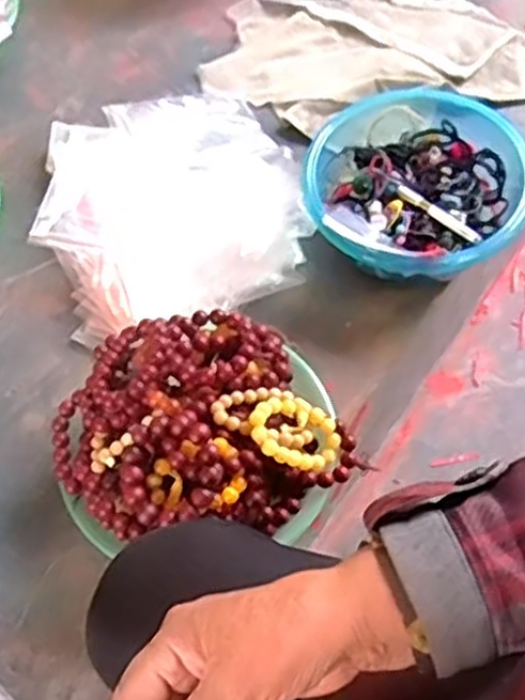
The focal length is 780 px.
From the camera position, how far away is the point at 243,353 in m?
0.657

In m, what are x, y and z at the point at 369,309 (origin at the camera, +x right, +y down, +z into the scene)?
(0.110, -0.038, 0.816)

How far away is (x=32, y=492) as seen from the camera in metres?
0.724

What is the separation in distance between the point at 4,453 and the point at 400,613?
0.529 metres

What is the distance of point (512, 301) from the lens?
1.041 m

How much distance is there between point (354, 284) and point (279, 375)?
0.191 metres

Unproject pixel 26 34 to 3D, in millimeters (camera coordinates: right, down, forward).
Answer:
(-298, -388, 1076)

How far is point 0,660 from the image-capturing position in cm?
64.4

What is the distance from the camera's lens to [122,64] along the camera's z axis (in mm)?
1033

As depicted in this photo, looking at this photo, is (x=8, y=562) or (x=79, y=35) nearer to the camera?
(x=8, y=562)

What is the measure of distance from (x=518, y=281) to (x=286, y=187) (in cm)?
38.3

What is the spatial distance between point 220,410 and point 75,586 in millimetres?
215

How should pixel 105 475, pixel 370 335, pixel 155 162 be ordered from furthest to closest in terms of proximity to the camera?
1. pixel 155 162
2. pixel 370 335
3. pixel 105 475

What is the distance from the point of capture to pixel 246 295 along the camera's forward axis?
806 millimetres

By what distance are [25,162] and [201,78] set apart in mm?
233

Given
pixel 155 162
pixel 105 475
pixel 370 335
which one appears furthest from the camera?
pixel 155 162

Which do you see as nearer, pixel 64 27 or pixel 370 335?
pixel 370 335

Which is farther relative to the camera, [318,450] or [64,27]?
[64,27]

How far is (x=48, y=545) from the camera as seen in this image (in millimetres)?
698

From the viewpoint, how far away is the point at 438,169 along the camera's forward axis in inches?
33.94

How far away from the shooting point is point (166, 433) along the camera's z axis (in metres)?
0.603

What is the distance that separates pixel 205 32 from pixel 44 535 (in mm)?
675

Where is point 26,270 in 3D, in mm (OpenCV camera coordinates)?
(-252, -79, 867)
